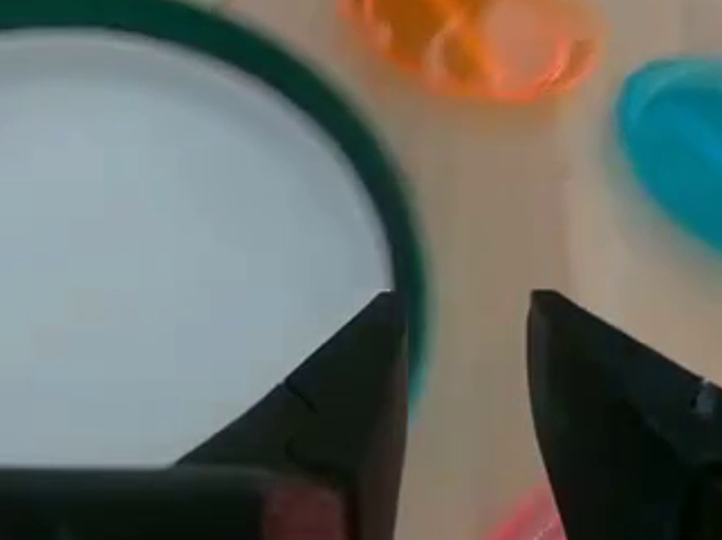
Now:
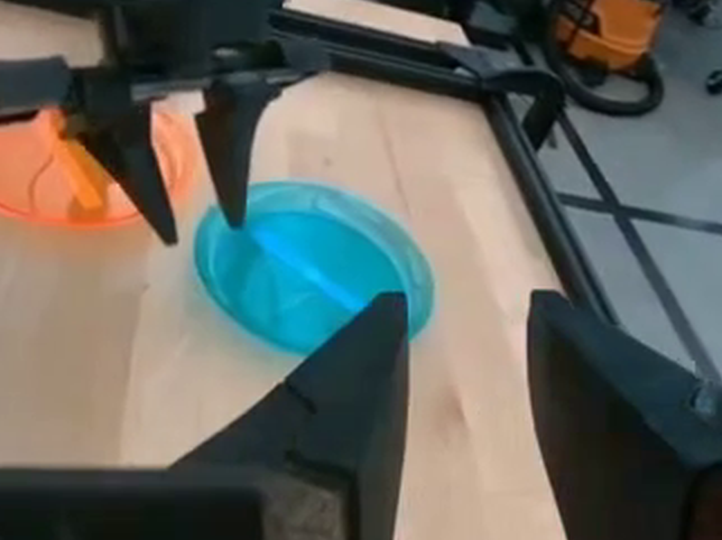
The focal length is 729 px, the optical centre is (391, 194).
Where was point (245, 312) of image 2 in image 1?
[684, 209]
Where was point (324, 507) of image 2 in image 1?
on the gripper
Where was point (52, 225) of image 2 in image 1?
[458, 94]
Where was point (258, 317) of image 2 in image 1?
[699, 215]
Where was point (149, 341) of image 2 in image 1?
[587, 235]
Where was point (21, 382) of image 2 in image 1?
[470, 269]
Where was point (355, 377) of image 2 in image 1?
on the gripper
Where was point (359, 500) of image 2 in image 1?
on the gripper
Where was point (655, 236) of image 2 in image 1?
out of view
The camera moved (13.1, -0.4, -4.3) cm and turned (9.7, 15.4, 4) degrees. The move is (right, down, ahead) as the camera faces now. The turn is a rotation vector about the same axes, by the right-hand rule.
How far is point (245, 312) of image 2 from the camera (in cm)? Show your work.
Match in image 1: (684, 209)
Lens distortion: small
Corrected for the turn = (684, 209) rotated by (-9.7, -15.4, -4) degrees = (481, 317)
Parallax in x = 481 - 245 = 236 px
Pixels from centre = 481 - 391 = 90 px
Depth = (focal length * move right - pixels from centre * move ahead) / parallax = (729 * 13.1 - 90 * (-4.3)) / 236 = (9549.9 - (-387)) / 236 = 9936.9 / 236 = 42.1 cm
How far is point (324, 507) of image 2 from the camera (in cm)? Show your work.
Match in image 1: it moves with the camera, so can't triangulate
Depth by eye: about 4.6 cm
